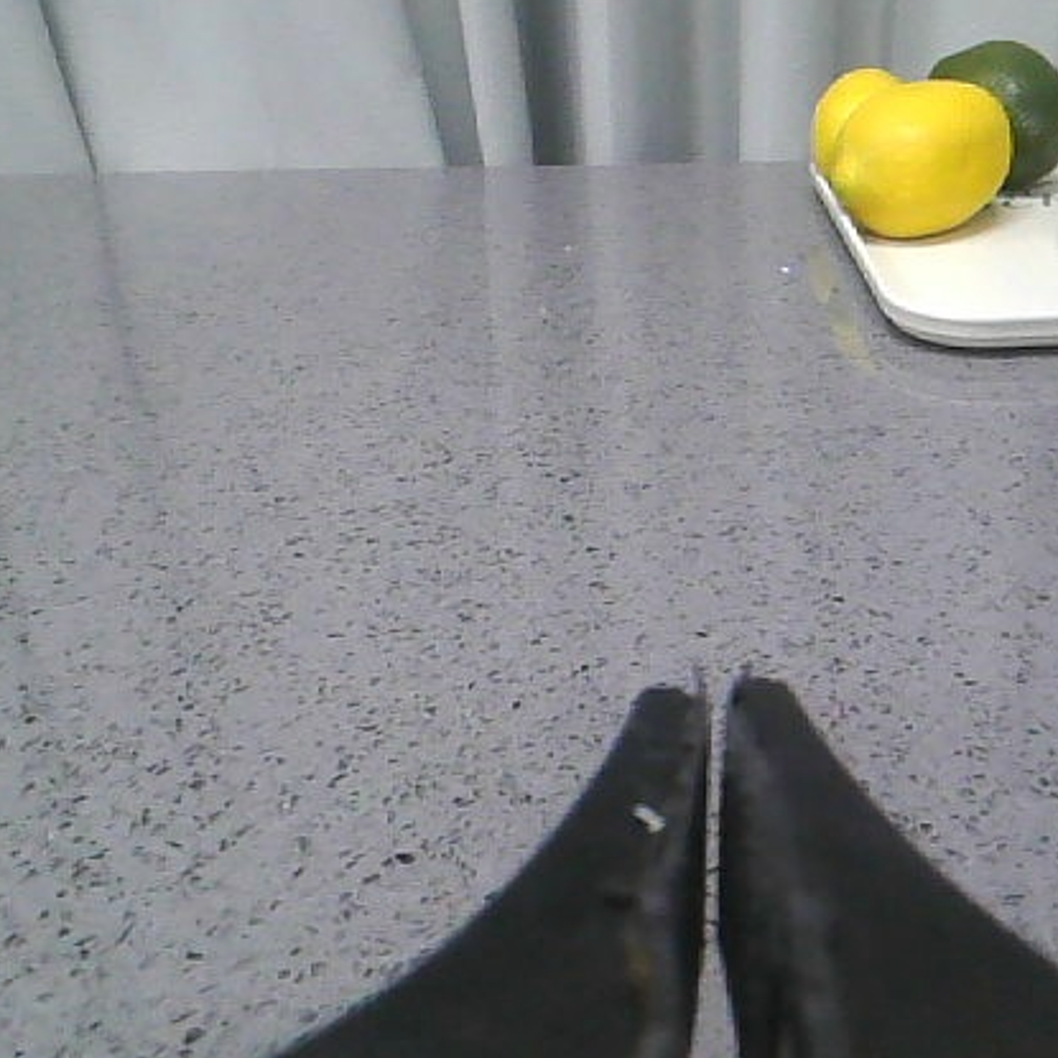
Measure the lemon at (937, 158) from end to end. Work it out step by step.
Physical size ≈ 7.5 cm
Endpoints: (834, 158), (1010, 158)
Apparent size = 1010 - 834 = 176 px
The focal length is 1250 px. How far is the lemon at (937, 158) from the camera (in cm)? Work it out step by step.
Depth = focal length × physical size / apparent size = 1250 × 7.5 / 176 = 53.3 cm
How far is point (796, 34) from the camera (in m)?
0.675
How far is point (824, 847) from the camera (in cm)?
8.6
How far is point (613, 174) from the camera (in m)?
0.667
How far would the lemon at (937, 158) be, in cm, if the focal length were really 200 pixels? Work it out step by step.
Depth = focal length × physical size / apparent size = 200 × 7.5 / 176 = 8.5 cm
